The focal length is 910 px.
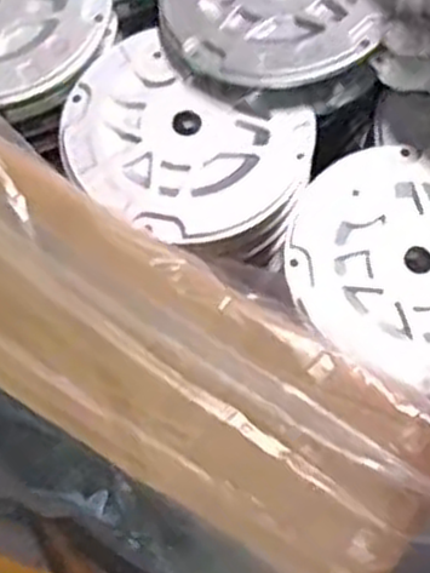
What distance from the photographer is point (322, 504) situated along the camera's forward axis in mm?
454

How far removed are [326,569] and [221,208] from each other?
197mm

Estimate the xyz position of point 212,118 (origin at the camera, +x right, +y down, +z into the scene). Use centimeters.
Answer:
(-0.1, -9.4, 51.0)

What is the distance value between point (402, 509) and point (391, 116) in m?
0.216

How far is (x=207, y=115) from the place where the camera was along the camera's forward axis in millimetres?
510

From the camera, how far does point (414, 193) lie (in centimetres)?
49.1

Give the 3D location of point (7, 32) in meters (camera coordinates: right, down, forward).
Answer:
(-0.116, -0.144, 0.525)

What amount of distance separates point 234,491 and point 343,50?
243 millimetres

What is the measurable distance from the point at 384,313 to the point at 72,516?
251mm

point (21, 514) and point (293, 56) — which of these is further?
point (21, 514)

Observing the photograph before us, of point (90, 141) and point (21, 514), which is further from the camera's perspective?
point (21, 514)

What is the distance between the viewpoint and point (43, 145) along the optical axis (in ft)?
1.760

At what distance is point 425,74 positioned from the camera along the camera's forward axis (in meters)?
0.508

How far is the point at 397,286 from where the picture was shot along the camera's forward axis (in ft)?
1.553

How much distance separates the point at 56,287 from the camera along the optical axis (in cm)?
47.5

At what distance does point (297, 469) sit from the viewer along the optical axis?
0.453 meters

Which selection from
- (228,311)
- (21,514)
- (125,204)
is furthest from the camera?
(21,514)

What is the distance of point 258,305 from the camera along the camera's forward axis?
1.464 feet

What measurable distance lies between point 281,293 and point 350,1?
172 mm

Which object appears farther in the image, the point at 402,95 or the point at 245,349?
the point at 402,95

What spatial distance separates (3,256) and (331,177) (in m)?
0.178

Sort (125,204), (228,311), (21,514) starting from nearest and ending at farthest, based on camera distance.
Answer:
1. (228,311)
2. (125,204)
3. (21,514)

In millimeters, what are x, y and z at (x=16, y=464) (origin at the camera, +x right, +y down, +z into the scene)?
(-126, 113, 587)
